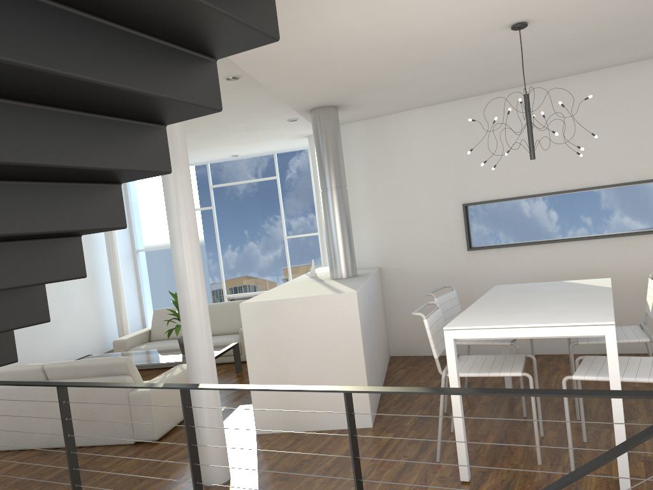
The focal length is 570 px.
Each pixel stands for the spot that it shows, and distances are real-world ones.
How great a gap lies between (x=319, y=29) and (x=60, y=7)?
5.31ft

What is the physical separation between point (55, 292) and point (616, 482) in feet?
20.0

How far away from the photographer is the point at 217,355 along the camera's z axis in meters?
4.88

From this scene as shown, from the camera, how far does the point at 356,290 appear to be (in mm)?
3494

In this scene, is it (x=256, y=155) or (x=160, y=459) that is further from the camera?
(x=256, y=155)

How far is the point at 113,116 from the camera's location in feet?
5.74

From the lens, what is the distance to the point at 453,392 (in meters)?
1.67

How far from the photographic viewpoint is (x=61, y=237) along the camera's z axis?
2.12m

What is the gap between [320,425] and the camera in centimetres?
353

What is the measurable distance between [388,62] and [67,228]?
2.27m

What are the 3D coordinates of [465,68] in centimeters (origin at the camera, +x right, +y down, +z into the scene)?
(94, -128, 379)

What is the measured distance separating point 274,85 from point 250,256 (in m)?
4.73

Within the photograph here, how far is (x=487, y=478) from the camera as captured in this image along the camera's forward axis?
8.63 feet

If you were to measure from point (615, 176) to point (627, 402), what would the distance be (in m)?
1.82

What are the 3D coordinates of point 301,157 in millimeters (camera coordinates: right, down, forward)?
(-345, -1430, 7935)

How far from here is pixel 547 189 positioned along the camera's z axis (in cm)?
455

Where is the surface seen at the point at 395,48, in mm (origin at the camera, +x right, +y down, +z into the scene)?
(389, -1186, 3180)

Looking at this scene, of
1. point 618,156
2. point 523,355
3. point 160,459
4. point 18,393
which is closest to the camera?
point 523,355

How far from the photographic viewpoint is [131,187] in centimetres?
840

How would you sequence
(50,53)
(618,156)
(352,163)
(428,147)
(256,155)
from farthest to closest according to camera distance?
(256,155) > (352,163) > (428,147) > (618,156) > (50,53)

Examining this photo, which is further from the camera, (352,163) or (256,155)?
(256,155)

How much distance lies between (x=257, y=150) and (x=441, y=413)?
5353mm

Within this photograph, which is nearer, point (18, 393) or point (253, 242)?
point (18, 393)
